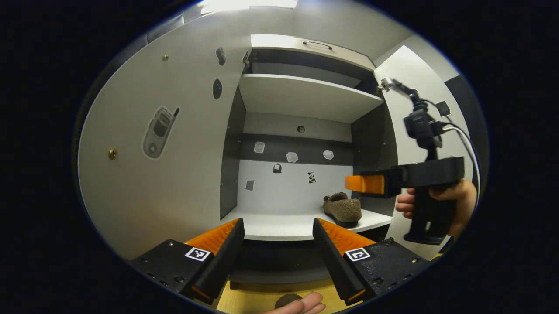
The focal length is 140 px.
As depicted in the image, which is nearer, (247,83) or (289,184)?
(247,83)

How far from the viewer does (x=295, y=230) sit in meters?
0.30

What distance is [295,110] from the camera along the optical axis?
510mm

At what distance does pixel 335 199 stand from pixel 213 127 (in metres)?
0.38

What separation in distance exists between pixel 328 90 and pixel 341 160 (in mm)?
334

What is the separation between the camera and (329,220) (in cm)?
35.3

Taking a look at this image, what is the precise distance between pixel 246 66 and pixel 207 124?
27.1 centimetres

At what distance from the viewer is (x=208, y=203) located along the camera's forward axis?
200mm

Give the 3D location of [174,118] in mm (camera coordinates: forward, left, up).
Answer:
(103, 103, 45)

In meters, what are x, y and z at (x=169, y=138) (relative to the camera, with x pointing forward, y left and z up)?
(0.101, 0.105, 0.023)

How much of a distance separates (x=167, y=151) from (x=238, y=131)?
367mm

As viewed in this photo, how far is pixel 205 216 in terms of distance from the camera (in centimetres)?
18.5

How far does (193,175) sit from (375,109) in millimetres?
561

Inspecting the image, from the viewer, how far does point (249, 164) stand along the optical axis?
52.8cm

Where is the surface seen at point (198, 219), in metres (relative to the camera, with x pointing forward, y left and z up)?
(0.161, 0.117, -0.098)

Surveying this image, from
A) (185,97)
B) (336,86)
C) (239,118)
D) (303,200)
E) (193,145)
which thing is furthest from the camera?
(303,200)

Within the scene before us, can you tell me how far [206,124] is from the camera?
0.18 meters

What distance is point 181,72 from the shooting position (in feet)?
0.28

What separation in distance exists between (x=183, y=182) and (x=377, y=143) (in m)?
0.52

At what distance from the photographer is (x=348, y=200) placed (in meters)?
0.29

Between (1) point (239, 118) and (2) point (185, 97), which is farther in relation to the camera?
(1) point (239, 118)

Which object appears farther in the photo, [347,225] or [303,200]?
[303,200]

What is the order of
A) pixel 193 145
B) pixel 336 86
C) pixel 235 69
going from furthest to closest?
pixel 336 86 → pixel 235 69 → pixel 193 145
